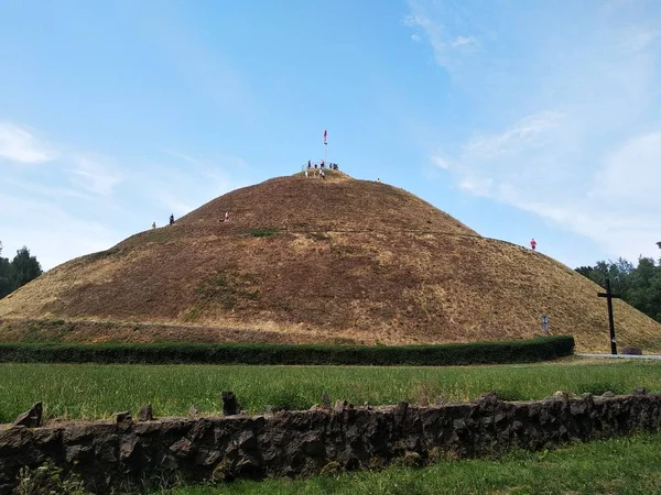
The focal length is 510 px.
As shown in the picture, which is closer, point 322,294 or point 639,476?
point 639,476

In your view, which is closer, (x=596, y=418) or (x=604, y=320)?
(x=596, y=418)

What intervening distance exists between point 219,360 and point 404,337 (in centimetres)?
1634

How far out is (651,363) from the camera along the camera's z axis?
2662 centimetres

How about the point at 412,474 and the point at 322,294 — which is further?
the point at 322,294

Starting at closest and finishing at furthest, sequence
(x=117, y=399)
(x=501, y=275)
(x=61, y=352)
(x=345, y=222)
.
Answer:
(x=117, y=399), (x=61, y=352), (x=501, y=275), (x=345, y=222)

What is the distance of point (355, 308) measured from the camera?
139 ft

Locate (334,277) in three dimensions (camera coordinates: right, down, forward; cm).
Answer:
(36, 279, 4672)

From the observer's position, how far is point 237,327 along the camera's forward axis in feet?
128

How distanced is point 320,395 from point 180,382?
4751 mm

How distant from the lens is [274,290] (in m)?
44.6

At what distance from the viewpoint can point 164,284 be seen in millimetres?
46312

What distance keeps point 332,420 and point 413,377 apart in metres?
8.09

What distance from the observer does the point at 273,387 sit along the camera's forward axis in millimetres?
10734

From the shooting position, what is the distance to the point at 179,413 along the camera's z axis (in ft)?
26.9

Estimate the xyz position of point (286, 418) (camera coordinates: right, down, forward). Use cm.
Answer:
(-63, 246, 729)

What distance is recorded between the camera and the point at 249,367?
24.1 m

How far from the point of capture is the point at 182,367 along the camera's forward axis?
23766 mm

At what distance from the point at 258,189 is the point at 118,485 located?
67619 mm

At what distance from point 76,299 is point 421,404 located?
4533 cm

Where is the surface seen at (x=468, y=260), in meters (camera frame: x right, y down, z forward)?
(14.43, 1.32, 52.88)

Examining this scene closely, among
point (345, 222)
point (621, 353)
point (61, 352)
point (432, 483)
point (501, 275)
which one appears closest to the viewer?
point (432, 483)

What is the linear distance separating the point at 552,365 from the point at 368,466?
76.0ft
